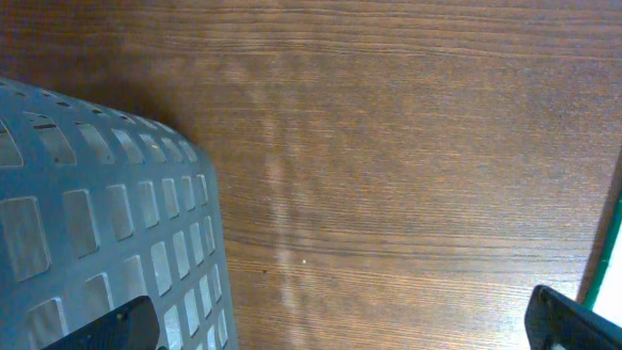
The approach-axis offset between the TCP and the grey perforated basket at pixel (106,218) is 60 mm.
Relative to the jaws, the side-to-side position of the grey perforated basket at pixel (106,218) is 99 mm left.
